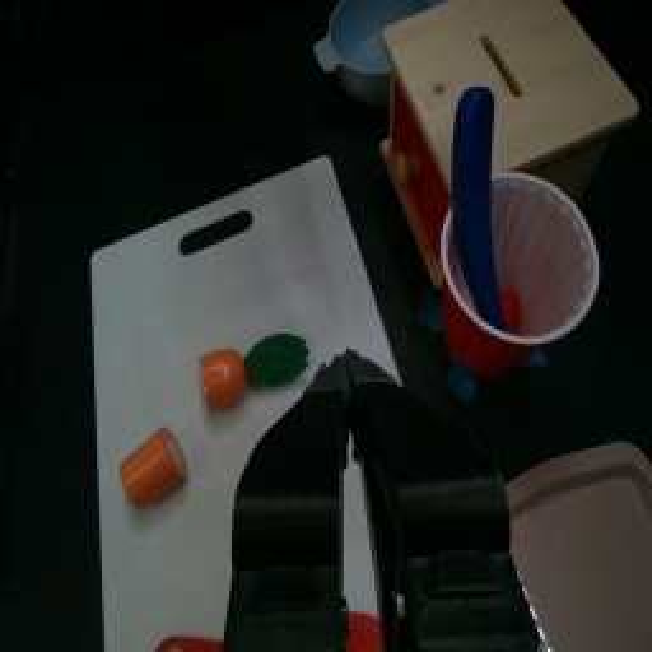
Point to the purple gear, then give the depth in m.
There isn't a purple gear in this view.
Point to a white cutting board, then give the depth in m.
[182, 309], 0.397 m
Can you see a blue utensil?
Yes.
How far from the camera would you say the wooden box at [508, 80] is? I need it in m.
Approximately 0.324 m.
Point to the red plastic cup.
[523, 278]
